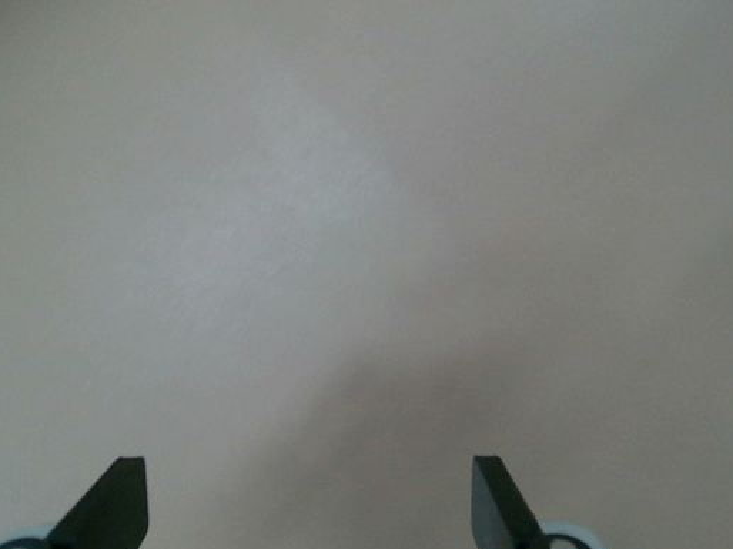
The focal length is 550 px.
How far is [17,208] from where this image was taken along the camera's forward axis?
37.3 centimetres

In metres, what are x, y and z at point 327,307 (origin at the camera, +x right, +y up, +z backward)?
(-0.028, -0.023, -0.389)

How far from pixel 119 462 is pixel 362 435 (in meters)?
0.259

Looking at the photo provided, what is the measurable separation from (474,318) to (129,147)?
274 mm

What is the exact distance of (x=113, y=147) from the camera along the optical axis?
382 millimetres

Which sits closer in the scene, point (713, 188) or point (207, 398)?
point (207, 398)

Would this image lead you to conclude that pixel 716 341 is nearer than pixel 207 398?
No

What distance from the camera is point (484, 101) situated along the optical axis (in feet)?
1.341

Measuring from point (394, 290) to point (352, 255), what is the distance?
3.8cm

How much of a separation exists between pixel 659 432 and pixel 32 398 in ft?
1.444

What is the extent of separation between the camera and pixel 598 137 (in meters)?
0.415

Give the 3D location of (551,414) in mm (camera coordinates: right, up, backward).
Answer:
(130, -99, -399)

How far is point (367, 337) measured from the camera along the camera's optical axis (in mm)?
390

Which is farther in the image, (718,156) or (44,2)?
(718,156)

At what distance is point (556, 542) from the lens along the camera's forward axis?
0.357ft

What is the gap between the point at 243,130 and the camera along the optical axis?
1.283 feet

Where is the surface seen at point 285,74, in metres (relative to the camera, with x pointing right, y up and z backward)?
(-0.059, 0.146, -0.396)

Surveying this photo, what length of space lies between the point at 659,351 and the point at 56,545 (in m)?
0.406

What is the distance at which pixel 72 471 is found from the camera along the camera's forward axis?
0.367 m

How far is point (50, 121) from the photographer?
378mm

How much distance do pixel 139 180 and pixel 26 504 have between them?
23.1 centimetres
